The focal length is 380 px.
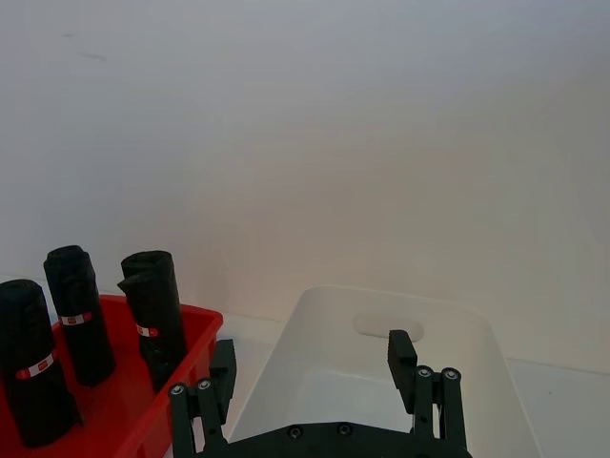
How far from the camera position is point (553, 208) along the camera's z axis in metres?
0.397

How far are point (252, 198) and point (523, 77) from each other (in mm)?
324

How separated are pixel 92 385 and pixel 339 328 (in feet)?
0.947

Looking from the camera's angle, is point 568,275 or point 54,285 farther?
point 568,275

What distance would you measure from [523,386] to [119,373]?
1.558ft

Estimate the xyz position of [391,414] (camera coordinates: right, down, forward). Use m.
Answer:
(0.093, 0.195, 0.394)

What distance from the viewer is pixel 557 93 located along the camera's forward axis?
0.361 meters

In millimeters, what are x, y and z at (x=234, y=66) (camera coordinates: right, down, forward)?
(-78, -187, 428)

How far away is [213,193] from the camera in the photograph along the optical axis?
0.493m

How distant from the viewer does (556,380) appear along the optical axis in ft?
1.455

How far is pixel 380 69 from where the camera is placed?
392 mm

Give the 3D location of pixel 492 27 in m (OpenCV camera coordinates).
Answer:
(0.181, -0.194, 0.356)

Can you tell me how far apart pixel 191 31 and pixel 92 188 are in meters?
0.265

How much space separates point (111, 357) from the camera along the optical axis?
17.44 inches

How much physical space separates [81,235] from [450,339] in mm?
538

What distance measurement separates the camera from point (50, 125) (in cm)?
51.2

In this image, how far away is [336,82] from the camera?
0.407 metres

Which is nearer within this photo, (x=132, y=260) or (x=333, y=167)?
(x=132, y=260)

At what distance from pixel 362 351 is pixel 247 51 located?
0.365m

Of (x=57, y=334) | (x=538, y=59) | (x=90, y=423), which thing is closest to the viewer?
(x=538, y=59)

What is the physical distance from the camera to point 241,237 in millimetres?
506

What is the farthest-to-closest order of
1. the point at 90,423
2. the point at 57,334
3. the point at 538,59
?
the point at 57,334 → the point at 90,423 → the point at 538,59

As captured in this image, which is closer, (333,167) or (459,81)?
(459,81)
